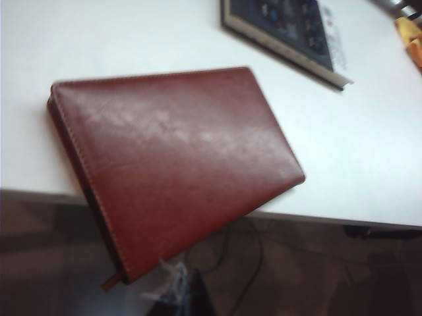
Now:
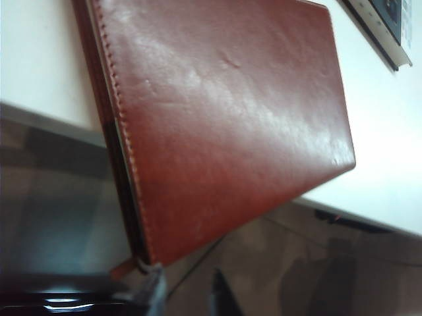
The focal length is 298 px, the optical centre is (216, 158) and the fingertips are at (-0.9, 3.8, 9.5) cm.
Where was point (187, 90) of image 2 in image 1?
[136, 154]
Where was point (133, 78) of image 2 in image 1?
[96, 156]
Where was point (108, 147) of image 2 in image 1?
[89, 205]
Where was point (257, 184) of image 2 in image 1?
[207, 207]
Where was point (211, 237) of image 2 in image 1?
[173, 250]
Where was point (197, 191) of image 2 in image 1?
[155, 220]
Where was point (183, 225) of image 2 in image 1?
[148, 245]
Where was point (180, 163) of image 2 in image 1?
[138, 203]
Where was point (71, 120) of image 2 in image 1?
[62, 191]
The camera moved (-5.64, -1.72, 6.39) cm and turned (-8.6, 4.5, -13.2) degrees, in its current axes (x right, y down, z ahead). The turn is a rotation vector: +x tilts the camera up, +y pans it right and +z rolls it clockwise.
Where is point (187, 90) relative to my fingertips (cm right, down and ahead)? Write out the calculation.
Same point in image 1: (136, 154)
Lens distortion: small
Without the rotation = (136, 154) rotated by (8.6, -4.5, 13.2) degrees = (117, 87)
Parallax in x = 117 − 187 = -70 px
Pixels from centre = 117 − 216 = -99 px
Depth = (focal length × move right − pixels from centre × move ahead) ÷ parallax = (298 × (-5.64) − (-99) × 6.39) ÷ (-70) = (-1680.72 − (-632.61)) ÷ (-70) = -1048.11 ÷ (-70) = 15.0 cm
Right of the camera = (x − centre x) × depth ÷ focal length = (187 − 216) × 15.0 ÷ 298 = -1.5 cm
Down from the camera = (y − centre y) × depth ÷ focal length = (90 − 158) × 15.0 ÷ 298 = -3.4 cm
Offset = (right, down, depth) − fingertips = (-1.5, -3.4, 15.0) − (-0.9, 3.8, 9.5) = (-0.6, -7.2, 5.5) cm
Between the fingers? no
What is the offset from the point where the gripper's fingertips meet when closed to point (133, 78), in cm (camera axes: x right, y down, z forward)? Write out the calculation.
Same point in image 1: (96, 156)
Lens distortion: small
Without the rotation = (96, 156) rotated by (8.6, -4.5, 13.2) degrees = (74, 78)
Parallax in x = 74 − 133 = -59 px
Pixels from centre = 74 − 216 = -142 px
Depth = (focal length × move right − pixels from centre × move ahead) ÷ parallax = (298 × (-5.64) − (-142) × 6.39) ÷ (-59) = (-1680.72 − (-907.38)) ÷ (-59) = -773.34 ÷ (-59) = 13.1 cm
Right of the camera = (x − centre x) × depth ÷ focal length = (133 − 216) × 13.1 ÷ 298 = -3.6 cm
Down from the camera = (y − centre y) × depth ÷ focal length = (78 − 158) × 13.1 ÷ 298 = -3.5 cm
Offset = (right, down, depth) − fingertips = (-3.6, -3.5, 13.1) − (-0.9, 3.8, 9.5) = (-2.7, -7.3, 3.6) cm
Between the fingers? no
